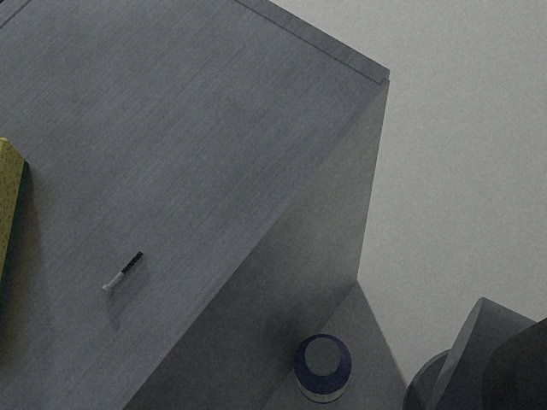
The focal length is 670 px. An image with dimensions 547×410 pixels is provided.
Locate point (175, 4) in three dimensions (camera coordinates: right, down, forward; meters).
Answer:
(-0.057, -0.116, 0.388)

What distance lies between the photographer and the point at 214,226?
331 mm

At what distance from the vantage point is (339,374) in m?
0.577

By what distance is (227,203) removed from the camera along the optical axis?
336 millimetres

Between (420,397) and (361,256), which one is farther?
(361,256)

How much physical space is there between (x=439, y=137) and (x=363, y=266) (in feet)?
0.587

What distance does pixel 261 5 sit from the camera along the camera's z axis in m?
0.383

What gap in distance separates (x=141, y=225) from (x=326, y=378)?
11.72 inches

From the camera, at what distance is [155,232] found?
33.2cm

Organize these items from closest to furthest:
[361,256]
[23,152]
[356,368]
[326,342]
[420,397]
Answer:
[23,152], [326,342], [420,397], [356,368], [361,256]

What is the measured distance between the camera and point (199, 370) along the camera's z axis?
0.373 meters

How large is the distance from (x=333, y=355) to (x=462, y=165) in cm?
30.3

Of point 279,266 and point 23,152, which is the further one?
point 279,266

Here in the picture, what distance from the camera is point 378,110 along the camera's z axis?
1.225 ft

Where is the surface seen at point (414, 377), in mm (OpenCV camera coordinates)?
(134, 163, 633)

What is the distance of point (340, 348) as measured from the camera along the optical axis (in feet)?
1.925

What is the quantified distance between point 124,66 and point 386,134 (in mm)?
453
